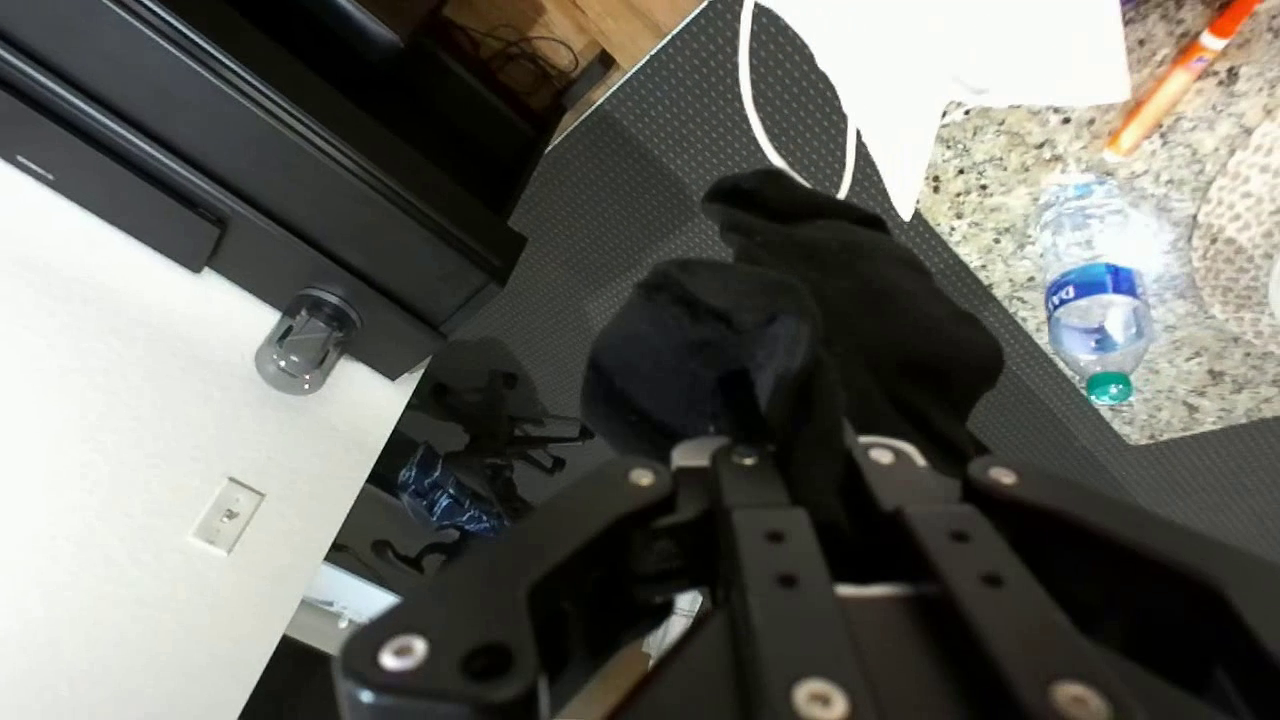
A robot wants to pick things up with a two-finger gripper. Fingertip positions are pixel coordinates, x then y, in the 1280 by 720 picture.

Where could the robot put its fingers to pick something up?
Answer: [[1049, 381], [1173, 353]]

